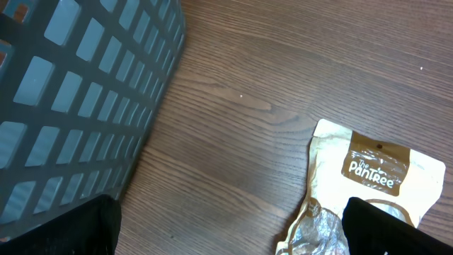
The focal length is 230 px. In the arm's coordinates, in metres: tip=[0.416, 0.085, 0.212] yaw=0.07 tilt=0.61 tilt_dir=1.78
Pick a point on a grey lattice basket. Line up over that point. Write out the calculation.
Grey lattice basket: pixel (90, 50)
Where the gripper would land: (241, 176)
Error right in the image: about -0.094 m
Error up in the image: about 0.091 m
Image right, in the arm's axes = (cos(yaw), sin(yaw)) = (cos(0.07), sin(0.07)) = (0.998, 0.070)
Image up, in the arm's axes = (-sin(yaw), cos(yaw)) = (-0.070, 0.998)
Move = error right * image right + error up * image up = -0.094 * (0.998, 0.070) + 0.091 * (-0.070, 0.998) = (-0.100, 0.084) m
Target = tip + move = (0.416, 0.085) + (-0.100, 0.084) = (0.316, 0.169) m
Distance to move = sqrt((-0.100)^2 + 0.084^2) = 0.131 m
Already lined up (within 0.02 m)? 0.131 >= 0.02, so no
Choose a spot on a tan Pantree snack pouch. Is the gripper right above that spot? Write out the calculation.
Tan Pantree snack pouch: pixel (365, 168)
Where the gripper would land: (241, 176)
Error right in the image: about 0.149 m
Error up in the image: about 0.013 m
Image right, in the arm's axes = (cos(yaw), sin(yaw)) = (cos(0.07), sin(0.07)) = (0.998, 0.070)
Image up, in the arm's axes = (-sin(yaw), cos(yaw)) = (-0.070, 0.998)
Move = error right * image right + error up * image up = 0.149 * (0.998, 0.070) + 0.013 * (-0.070, 0.998) = (0.148, 0.023) m
Target = tip + move = (0.416, 0.085) + (0.148, 0.023) = (0.564, 0.108) m
Distance to move = sqrt(0.148^2 + 0.023^2) = 0.150 m
Lined up (within 0.02 m)? 0.150 >= 0.02, so no
